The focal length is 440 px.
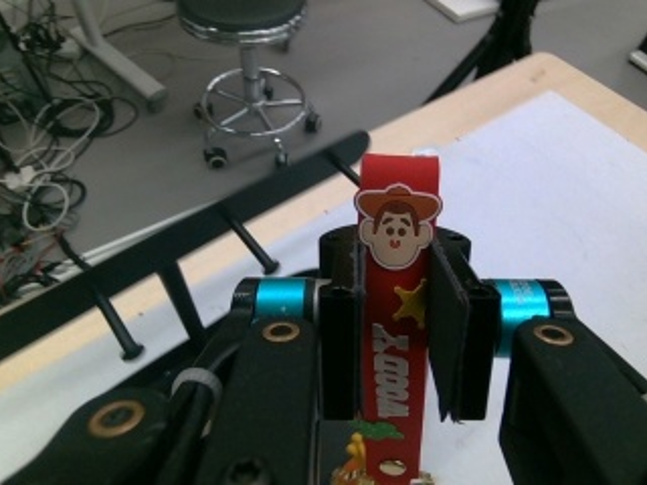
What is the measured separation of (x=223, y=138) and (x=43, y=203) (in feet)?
1.792

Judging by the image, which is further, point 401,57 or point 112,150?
point 401,57

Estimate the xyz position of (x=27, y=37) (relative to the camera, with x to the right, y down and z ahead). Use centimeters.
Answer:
(-103.1, -71.7, 156.8)

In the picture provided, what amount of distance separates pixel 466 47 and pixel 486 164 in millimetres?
1659

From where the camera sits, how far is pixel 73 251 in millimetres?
1162

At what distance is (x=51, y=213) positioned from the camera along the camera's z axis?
122.5 centimetres

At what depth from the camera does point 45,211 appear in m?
1.224

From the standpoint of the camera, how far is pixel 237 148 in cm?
143.4

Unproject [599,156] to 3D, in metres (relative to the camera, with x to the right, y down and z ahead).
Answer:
(0.363, -0.113, 0.553)

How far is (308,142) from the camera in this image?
146.6 cm

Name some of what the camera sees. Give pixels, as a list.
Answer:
- red strap (401,334)

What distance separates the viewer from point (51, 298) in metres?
0.180

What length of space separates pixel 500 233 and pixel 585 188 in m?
0.148

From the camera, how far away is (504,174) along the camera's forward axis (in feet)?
1.707

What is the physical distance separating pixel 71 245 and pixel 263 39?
28.77 inches

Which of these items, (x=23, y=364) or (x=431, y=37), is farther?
(x=431, y=37)

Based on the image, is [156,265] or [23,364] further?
[23,364]

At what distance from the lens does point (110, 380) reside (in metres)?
0.347
